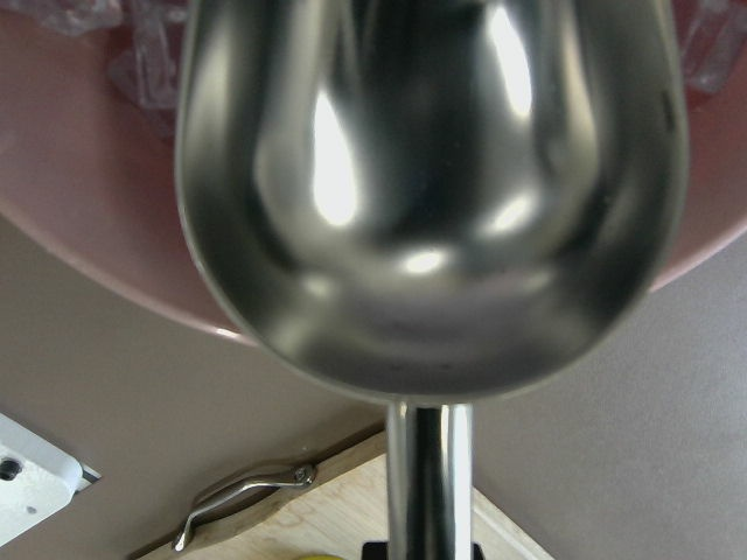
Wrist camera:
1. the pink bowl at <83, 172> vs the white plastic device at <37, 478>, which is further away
the white plastic device
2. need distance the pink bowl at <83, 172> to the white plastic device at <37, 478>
24 centimetres
